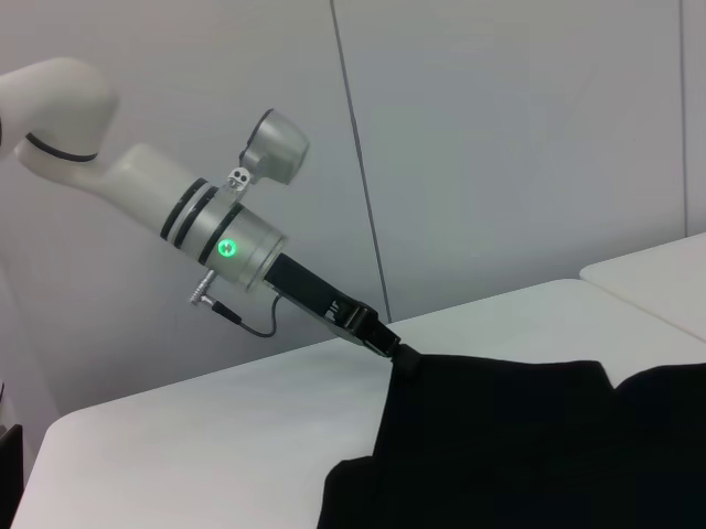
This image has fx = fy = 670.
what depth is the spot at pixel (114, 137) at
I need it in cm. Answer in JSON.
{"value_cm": 71.0}

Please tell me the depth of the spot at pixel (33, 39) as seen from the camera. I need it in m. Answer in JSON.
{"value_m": 0.663}

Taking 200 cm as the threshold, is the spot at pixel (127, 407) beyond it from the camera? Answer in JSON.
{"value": false}

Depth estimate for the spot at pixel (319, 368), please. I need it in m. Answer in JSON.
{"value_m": 0.686}

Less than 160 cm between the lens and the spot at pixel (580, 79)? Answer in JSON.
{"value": true}

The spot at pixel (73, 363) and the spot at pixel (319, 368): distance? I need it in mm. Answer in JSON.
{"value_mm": 299}

